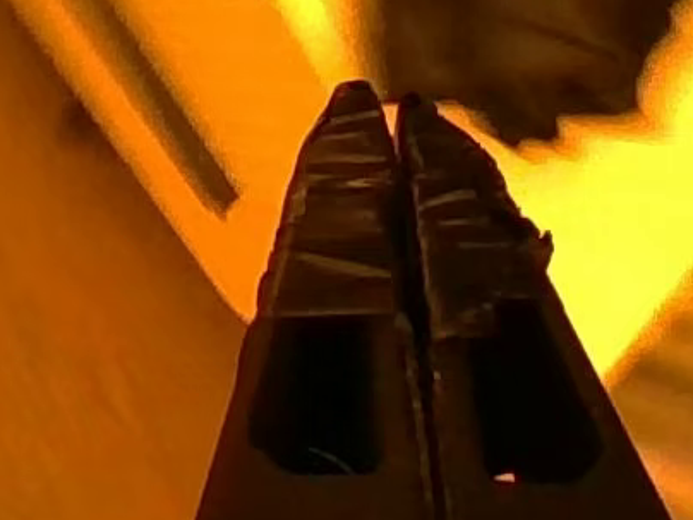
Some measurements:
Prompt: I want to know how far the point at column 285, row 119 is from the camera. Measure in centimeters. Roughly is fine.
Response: 47 cm

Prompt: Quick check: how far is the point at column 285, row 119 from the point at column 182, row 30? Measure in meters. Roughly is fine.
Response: 0.06 m

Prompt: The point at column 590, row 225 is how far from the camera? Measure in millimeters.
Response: 507 mm

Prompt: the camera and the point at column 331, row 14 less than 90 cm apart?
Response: yep

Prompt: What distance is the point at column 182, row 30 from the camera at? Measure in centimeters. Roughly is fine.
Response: 48 cm

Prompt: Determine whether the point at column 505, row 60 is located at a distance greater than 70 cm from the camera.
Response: nope

